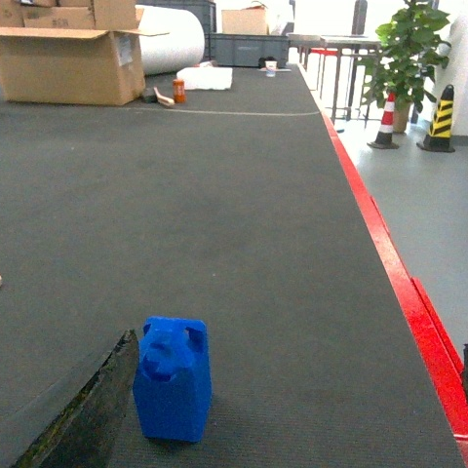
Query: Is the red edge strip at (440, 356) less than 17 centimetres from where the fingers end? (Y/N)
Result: N
